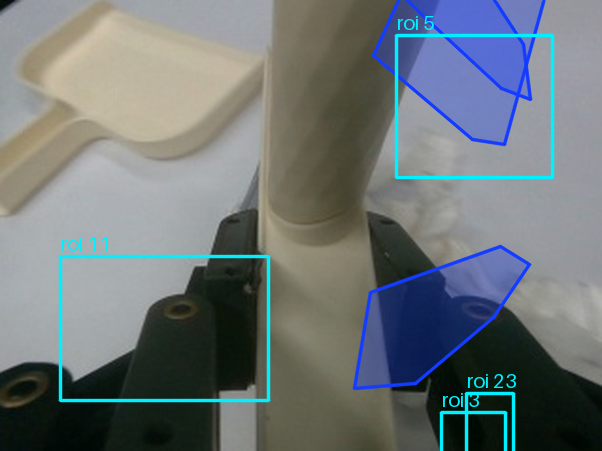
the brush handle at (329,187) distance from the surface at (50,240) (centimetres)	18.8
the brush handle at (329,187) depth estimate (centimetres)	8.4
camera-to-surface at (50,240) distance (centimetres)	20.8
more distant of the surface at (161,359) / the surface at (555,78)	surface at (555,78)
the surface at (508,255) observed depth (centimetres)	17.9
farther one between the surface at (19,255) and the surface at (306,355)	surface at (19,255)
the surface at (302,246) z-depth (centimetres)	9.3
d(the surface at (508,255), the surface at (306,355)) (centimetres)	13.2
